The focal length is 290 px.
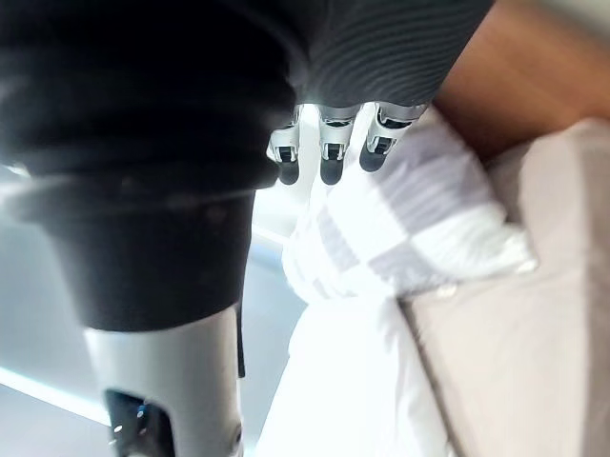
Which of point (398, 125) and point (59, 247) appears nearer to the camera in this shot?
point (59, 247)

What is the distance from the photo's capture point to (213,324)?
63 mm

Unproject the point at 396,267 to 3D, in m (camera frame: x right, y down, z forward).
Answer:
(0.179, 0.050, 0.523)

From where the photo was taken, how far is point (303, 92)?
0.283 ft

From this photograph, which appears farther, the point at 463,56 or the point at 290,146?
the point at 463,56

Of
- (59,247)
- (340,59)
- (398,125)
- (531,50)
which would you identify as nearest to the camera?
(59,247)

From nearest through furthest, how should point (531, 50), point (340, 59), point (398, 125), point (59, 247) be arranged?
point (59, 247)
point (340, 59)
point (398, 125)
point (531, 50)

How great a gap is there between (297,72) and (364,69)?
1.06 inches

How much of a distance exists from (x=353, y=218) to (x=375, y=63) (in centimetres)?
48.2

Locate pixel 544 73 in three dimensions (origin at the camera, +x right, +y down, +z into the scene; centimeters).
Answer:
(32.2, -21.7, 37.3)

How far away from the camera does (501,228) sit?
0.391 meters

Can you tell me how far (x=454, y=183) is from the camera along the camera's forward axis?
416mm

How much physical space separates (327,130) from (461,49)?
73 millimetres

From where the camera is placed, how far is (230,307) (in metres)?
0.065

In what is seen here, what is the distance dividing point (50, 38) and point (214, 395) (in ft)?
0.227

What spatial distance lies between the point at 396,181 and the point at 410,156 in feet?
0.137

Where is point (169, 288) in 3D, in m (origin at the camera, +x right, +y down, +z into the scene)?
(-0.025, 0.009, 0.055)

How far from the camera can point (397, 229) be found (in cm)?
48.1

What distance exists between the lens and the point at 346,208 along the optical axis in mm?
557

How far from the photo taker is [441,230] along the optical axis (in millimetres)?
432

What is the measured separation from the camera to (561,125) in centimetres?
42.7

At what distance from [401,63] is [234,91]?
54 mm

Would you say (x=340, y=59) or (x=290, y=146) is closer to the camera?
(x=340, y=59)
